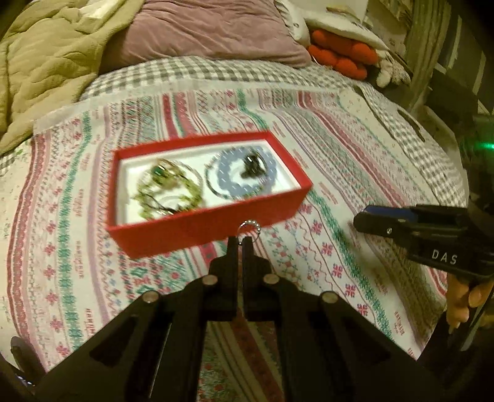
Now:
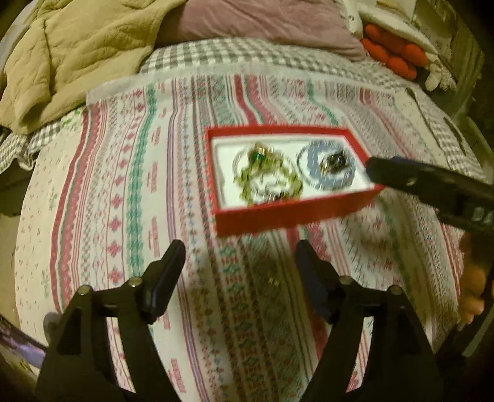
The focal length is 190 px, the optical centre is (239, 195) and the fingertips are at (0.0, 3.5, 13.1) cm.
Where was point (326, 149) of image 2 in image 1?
[241, 155]
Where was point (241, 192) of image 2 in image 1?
[142, 209]
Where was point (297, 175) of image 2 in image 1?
[203, 186]
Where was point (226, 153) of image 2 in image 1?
[134, 172]
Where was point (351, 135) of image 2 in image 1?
[273, 138]
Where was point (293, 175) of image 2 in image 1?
[195, 186]
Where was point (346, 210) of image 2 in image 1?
[269, 218]
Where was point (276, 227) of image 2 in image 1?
[187, 245]
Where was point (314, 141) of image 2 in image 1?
[228, 149]
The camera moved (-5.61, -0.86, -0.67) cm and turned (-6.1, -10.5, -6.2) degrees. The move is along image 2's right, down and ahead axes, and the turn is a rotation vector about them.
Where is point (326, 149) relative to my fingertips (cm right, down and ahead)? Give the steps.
Same point in image 1: (241, 155)
Lens distortion: too large to triangulate
Estimated depth ≈ 20.1 cm
Right of the camera ≈ 10.1 cm
Down from the camera ≈ -5.4 cm
From the fingertips = (right, down, depth) - fingertips = (10.1, -5.4, 20.1) - (0.0, 3.5, 13.1) = (10.1, -8.9, 7.0) cm
Would the fingertips close on that exact spot? no
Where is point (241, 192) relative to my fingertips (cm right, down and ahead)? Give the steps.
Same point in image 1: (142, 209)
Lens distortion: too large to triangulate
Estimated depth ≈ 16.6 cm
Right of the camera = (x - centre x) × depth / focal length = (241 - 239) × 16.6 / 190 = 0.2 cm
Down from the camera = (y - centre y) × depth / focal length = (192 - 195) × 16.6 / 190 = -0.3 cm
From the fingertips = (right, down, depth) - fingertips = (0.2, -0.3, 16.6) - (0.0, 3.5, 13.1) = (0.2, -3.8, 3.5) cm
Would the fingertips close on that exact spot? no
